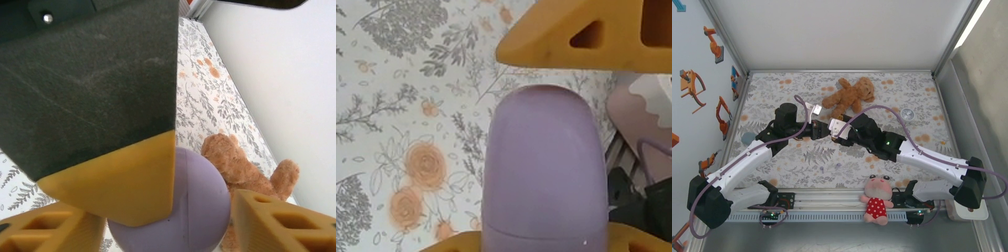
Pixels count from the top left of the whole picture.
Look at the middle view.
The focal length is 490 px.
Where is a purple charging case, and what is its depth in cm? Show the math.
Pixel: (544, 199)
Opposite edges: (482, 224), (606, 224)
Size in pixels = 606 - 482 = 124 px
Actual size ≈ 1.9 cm
Distance from the camera = focal length · actual size / size in pixels = 490 · 1.9 / 124 = 7.5 cm
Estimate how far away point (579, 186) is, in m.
0.072
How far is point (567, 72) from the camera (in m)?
0.619
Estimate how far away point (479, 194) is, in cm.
42.2
